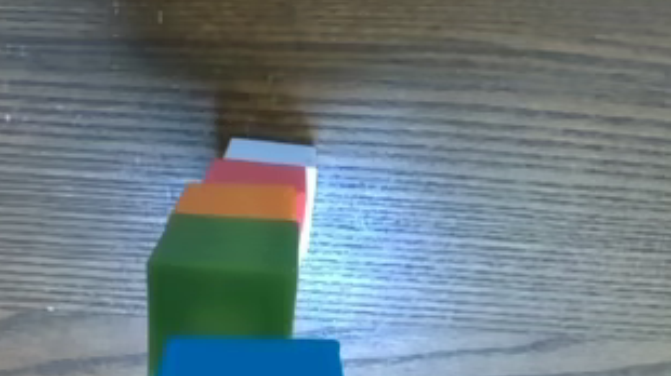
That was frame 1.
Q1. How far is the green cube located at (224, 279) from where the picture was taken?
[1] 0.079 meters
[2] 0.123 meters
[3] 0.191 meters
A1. 2

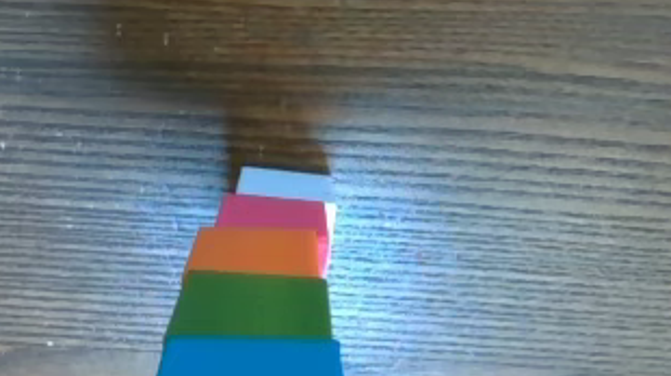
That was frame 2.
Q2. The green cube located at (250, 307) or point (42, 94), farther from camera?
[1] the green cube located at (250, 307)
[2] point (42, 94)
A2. 2

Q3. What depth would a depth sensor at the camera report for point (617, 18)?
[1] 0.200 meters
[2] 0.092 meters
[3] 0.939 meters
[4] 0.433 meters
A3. 1

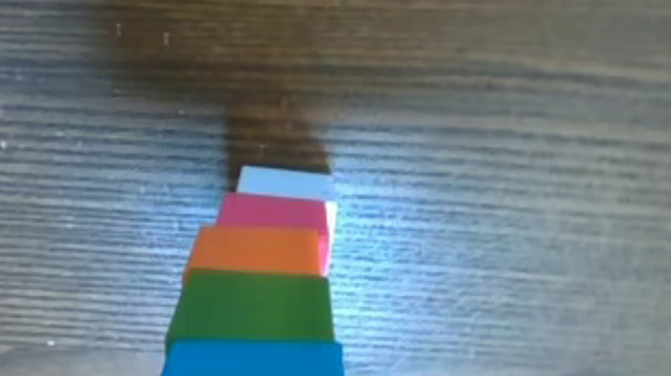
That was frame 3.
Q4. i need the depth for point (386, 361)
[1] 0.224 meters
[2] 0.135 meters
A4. 1

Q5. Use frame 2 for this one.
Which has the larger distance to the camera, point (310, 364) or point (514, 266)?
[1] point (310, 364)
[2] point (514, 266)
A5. 2

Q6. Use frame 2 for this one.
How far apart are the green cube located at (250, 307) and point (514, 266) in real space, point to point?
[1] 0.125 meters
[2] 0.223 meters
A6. 1

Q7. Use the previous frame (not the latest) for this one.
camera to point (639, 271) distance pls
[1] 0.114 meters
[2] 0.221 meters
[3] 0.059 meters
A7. 2

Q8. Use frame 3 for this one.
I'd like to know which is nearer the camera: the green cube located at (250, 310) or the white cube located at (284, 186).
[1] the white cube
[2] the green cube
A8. 2

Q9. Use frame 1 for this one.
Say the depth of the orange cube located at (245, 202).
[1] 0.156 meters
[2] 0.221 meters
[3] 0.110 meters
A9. 1

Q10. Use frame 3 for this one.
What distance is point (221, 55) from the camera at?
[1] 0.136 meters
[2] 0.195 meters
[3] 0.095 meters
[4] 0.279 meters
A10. 2

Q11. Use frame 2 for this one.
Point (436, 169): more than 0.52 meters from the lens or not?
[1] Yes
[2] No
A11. 2

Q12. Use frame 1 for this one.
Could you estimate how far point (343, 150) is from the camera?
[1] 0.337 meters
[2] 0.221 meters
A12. 2

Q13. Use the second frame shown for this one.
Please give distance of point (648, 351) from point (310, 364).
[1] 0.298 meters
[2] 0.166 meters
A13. 2

